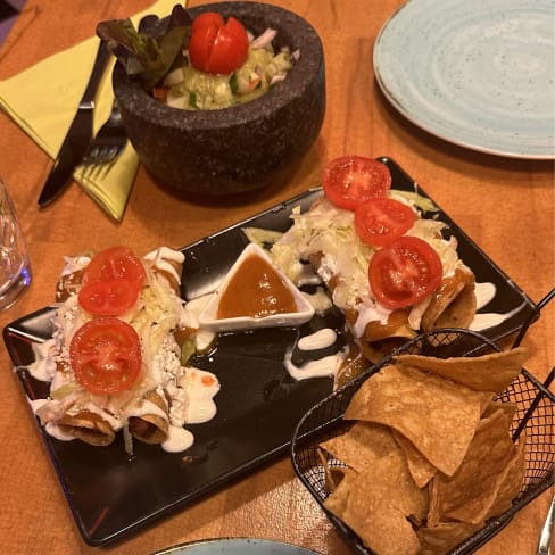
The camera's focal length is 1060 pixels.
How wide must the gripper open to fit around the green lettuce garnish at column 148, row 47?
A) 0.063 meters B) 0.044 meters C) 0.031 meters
B)

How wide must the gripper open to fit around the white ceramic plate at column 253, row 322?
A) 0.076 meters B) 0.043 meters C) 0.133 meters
A)

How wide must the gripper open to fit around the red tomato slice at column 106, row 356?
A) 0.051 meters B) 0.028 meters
A)

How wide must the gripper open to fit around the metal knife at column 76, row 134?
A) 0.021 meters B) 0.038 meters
A)

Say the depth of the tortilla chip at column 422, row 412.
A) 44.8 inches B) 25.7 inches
B)

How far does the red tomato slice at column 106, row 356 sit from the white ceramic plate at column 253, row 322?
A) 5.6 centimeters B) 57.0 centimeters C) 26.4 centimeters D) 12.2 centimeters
D)

